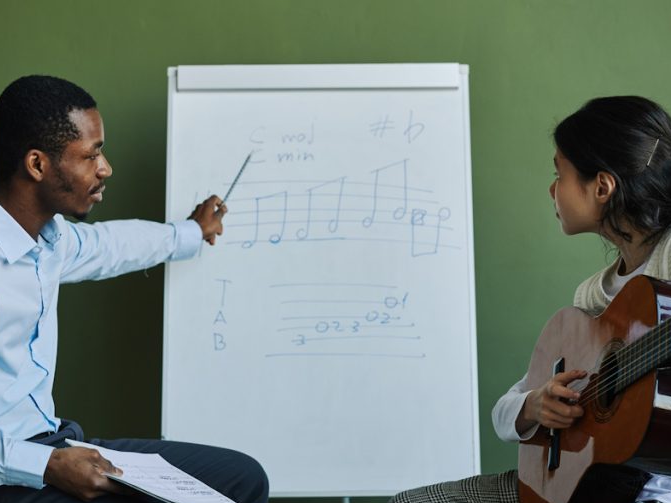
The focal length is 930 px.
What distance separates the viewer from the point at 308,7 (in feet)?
8.32

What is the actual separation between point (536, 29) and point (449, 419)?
1.04 metres

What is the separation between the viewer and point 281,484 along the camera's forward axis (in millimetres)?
2199

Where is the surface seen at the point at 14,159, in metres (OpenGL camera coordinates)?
(-0.64, 0.18, -1.86)

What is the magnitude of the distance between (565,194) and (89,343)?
4.83 feet

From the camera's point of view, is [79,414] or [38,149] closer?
[38,149]

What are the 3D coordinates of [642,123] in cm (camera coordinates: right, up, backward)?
(54, 23, -165)

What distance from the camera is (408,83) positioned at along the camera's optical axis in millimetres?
2309

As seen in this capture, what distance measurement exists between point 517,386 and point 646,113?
1.93ft

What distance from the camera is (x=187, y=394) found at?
223 centimetres

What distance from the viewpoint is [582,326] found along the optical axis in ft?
5.64

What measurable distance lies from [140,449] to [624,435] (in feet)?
3.44

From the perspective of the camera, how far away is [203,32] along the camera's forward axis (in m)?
2.58

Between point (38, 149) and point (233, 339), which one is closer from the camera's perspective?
point (38, 149)

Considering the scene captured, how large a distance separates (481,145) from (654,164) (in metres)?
0.86

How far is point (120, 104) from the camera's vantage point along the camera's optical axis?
2608 millimetres

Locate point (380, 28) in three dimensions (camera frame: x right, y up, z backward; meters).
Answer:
(0.12, 0.60, -2.51)

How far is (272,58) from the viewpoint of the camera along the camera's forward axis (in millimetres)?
2550

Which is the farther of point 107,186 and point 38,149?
point 107,186

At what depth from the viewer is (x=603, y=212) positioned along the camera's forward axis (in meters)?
1.70

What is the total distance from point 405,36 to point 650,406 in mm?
1408
